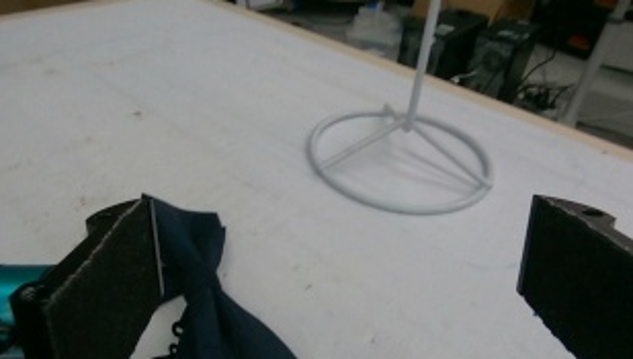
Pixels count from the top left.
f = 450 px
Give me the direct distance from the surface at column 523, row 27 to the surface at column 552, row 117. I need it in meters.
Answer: 0.424 m
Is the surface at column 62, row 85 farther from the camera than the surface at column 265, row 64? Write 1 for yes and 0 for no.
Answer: 0
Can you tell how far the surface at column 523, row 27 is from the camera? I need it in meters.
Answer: 1.735 m
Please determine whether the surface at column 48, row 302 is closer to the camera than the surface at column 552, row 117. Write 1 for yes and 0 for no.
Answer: 1
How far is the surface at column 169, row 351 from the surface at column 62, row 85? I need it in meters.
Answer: 0.319 m
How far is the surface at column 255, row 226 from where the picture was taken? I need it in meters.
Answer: 0.265 m
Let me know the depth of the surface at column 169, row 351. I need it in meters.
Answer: 0.177 m
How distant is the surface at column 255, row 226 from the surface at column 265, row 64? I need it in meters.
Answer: 0.254 m
